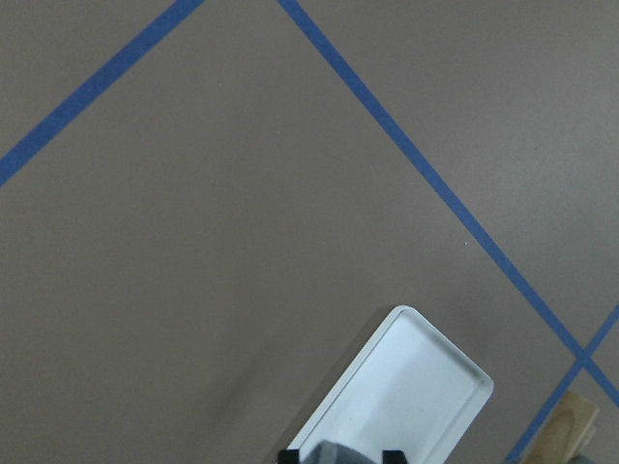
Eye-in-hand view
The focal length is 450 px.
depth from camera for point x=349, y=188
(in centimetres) That's 30.2cm.
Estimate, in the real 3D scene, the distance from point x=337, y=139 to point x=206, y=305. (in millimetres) Around 136mm.
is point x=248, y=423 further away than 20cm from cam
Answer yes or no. Yes.
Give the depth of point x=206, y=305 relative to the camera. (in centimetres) It's roughly 27.9cm from the lens.
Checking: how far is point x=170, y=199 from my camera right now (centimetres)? Roughly 26.8cm from the viewpoint.
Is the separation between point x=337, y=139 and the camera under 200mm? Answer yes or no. No.
